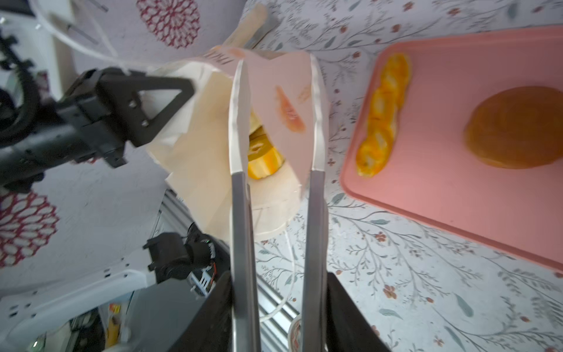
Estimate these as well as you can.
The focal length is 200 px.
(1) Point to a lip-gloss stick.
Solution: This photo doesn't show any lip-gloss stick.
(2) Find a pink tray. Give the pixel, then the depth in inches.
Solution: (x=441, y=188), 11.1 in
